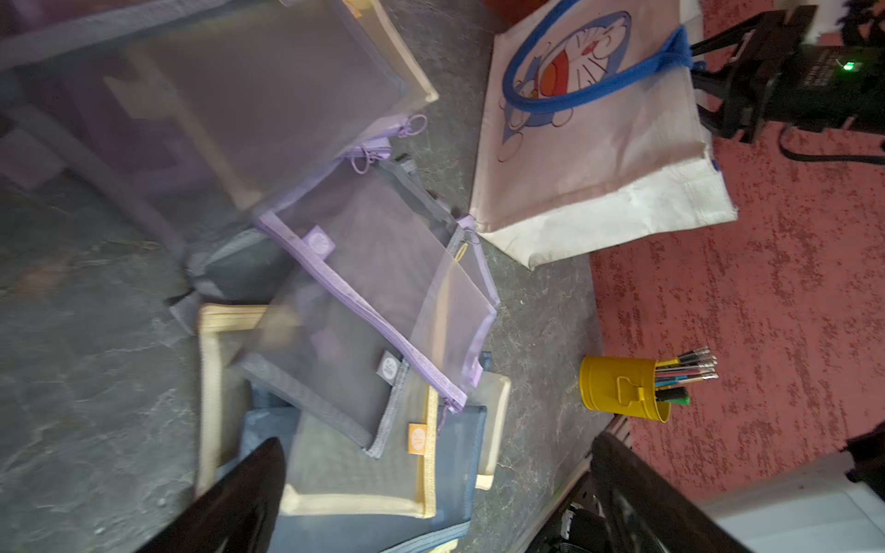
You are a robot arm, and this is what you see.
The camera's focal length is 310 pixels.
Prompt: What's the distance from the claw tips to the canvas bag at 600,173?
A) 11.4 in
B) 6.7 in
Response: A) 11.4 in

